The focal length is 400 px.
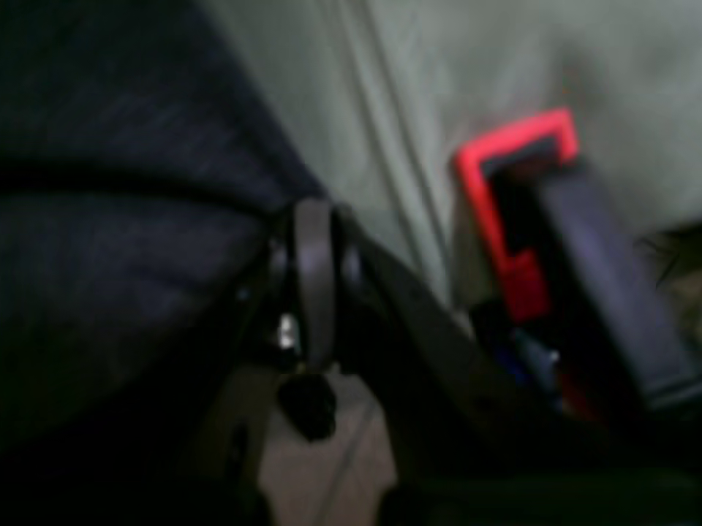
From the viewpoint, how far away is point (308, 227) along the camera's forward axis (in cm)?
10.0

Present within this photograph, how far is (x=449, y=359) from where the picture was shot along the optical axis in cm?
6.7

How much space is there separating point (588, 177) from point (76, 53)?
0.153 meters

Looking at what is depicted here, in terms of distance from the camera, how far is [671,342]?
4.68 inches

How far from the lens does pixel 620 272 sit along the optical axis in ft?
0.386

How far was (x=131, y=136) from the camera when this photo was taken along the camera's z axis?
0.121 metres

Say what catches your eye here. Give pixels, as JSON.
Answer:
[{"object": "red clamp", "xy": [511, 212]}]

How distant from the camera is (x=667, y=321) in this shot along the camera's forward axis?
0.119 metres

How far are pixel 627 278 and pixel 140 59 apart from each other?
0.511 ft

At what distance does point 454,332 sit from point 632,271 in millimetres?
77

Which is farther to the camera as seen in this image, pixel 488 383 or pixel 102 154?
pixel 102 154

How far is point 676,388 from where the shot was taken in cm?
11.9

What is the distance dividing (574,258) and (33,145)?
0.167 m

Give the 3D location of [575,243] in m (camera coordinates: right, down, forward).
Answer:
(0.064, -0.005, 0.118)

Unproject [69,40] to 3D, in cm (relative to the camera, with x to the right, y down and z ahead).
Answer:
(-8.2, -6.5, 11.2)

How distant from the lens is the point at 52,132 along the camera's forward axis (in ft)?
0.388

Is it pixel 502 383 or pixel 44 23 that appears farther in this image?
pixel 44 23
